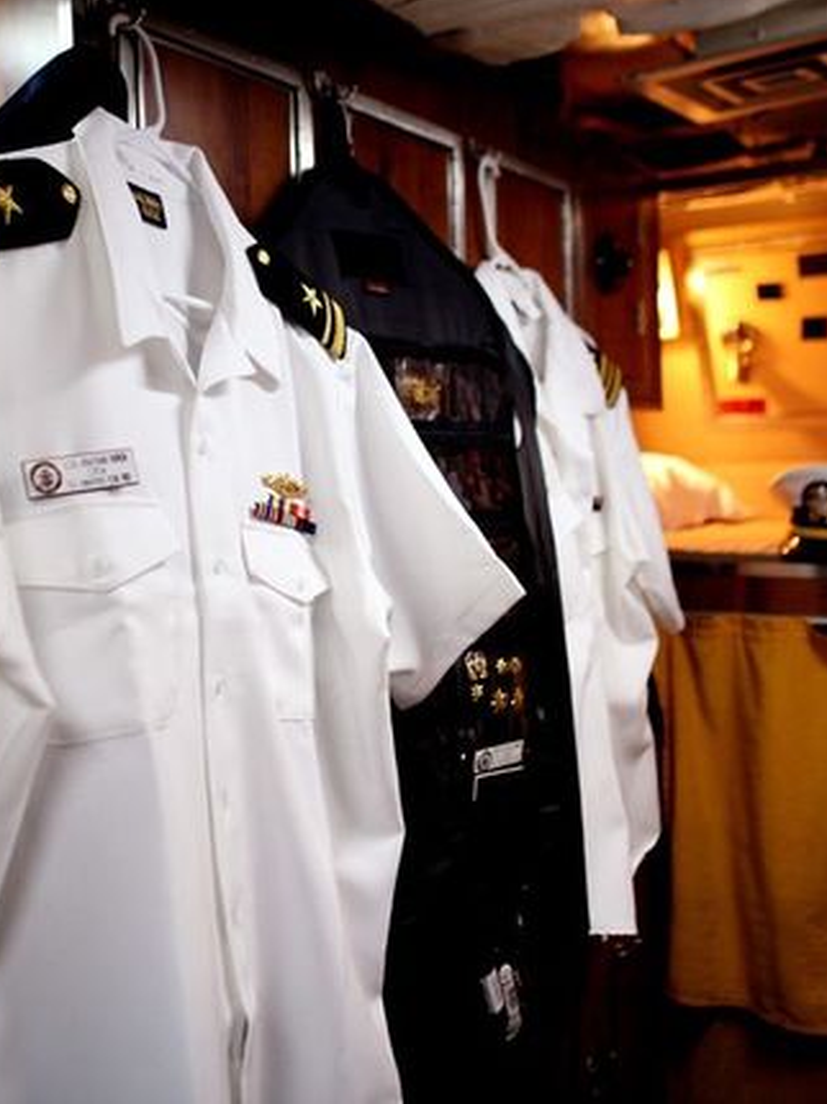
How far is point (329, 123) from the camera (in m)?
2.367
